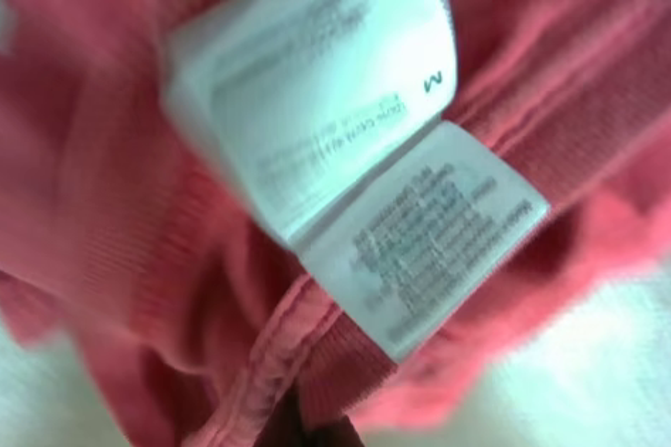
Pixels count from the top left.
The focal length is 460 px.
Prompt: How far to go forward till I'm level with the red cloth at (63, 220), in centimetres? Leave out the unit.
Response: 6.4

Prompt: Quick one: in the hand's frame, is the red cloth up or down from the tool line, and how far, in centimetres? Leave out the unit. Count up as positive.
Response: 2.1

Prompt: In which direction and by how much should the end effector translate sideways to align with the red cloth, in centimetres? Leave out the unit. Positive means right.
Response: -7.7

